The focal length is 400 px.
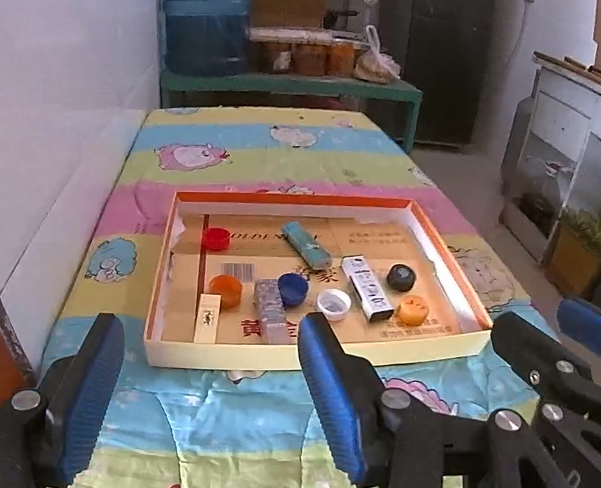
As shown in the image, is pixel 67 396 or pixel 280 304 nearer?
pixel 67 396

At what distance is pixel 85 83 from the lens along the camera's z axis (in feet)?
1.257

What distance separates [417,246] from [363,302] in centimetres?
13.8

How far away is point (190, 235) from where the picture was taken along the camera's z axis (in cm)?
43.0

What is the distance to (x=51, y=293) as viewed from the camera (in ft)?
1.000

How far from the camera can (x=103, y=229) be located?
423 mm

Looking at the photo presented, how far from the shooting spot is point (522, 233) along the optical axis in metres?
1.529

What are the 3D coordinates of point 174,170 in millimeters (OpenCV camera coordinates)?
(-184, -108, 564)

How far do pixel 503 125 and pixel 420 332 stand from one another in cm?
227.7

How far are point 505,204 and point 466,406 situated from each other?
158.1 cm

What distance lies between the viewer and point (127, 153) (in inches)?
24.03

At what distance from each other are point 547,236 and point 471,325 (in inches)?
53.59

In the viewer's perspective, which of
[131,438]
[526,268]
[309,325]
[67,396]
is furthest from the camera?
[526,268]

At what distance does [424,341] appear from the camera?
12.30 inches

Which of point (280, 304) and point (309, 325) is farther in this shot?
point (280, 304)

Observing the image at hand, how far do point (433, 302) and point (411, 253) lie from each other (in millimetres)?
79

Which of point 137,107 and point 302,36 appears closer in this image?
point 137,107

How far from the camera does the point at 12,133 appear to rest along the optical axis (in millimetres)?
225

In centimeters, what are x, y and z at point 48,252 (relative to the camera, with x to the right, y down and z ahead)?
(-21.9, 1.0, 30.2)

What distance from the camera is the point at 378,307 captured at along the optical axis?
0.363 meters

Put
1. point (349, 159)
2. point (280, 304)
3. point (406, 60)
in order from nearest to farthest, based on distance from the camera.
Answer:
point (280, 304) → point (349, 159) → point (406, 60)

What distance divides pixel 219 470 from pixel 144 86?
76.5cm

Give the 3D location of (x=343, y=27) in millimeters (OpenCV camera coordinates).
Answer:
(310, -1265, 2130)
